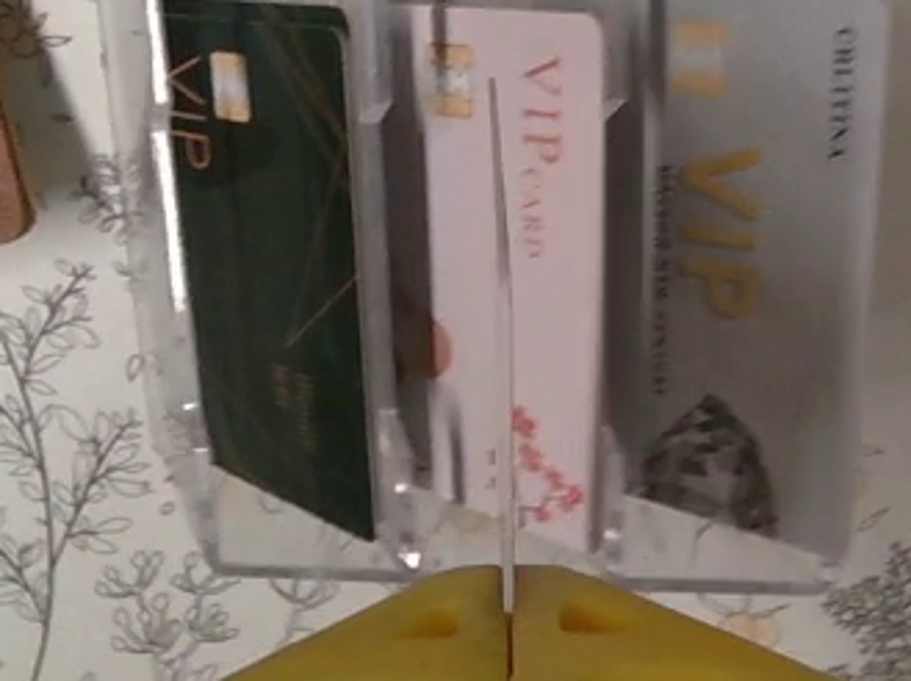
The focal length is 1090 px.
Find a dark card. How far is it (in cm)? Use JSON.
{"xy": [258, 70], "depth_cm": 17.0}
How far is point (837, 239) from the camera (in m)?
0.152
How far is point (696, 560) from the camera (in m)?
0.176
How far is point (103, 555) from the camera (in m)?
0.226
